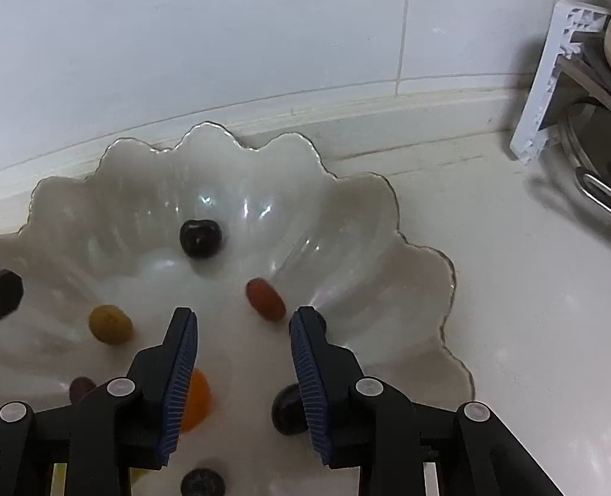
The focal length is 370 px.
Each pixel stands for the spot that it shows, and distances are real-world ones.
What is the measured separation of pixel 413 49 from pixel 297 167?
5.96 inches

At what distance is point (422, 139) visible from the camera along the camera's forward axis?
0.328 m

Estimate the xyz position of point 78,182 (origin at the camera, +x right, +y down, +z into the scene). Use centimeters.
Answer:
(-15.3, -4.3, 21.4)

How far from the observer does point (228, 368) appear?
0.205m

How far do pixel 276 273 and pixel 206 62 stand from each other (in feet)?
0.501

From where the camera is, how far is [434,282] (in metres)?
0.174

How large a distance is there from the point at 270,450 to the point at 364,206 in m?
0.144

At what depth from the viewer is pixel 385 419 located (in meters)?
0.069

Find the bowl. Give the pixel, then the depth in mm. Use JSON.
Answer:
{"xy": [358, 201], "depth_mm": 210}

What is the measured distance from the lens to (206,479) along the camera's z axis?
0.155 metres

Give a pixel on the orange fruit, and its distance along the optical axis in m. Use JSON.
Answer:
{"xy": [198, 399], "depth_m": 0.168}

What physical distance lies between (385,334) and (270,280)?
0.276 ft

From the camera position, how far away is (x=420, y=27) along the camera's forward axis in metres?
0.246

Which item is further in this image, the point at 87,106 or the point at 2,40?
the point at 87,106

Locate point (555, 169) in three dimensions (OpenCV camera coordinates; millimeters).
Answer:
(269, -75, 320)

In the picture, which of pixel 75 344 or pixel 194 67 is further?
pixel 194 67

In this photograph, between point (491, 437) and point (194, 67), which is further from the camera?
point (194, 67)

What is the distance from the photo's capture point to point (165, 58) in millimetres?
213

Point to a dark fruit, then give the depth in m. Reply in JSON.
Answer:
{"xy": [287, 410], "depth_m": 0.172}

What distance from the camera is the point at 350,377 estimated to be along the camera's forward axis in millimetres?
84
